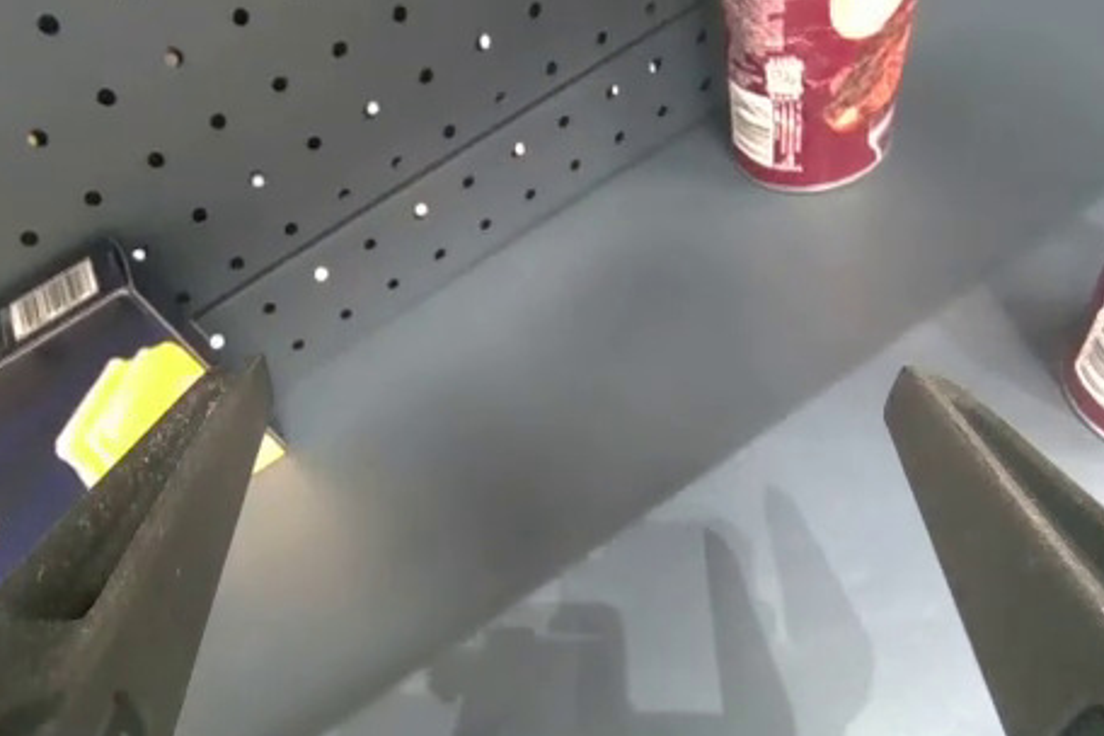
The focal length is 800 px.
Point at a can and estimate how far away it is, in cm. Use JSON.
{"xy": [819, 37], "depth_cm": 29.1}
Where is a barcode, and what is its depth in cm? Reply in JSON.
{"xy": [71, 286], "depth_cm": 26.3}
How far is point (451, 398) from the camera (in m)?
0.336
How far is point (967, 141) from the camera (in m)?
0.343
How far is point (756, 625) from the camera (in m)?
0.252
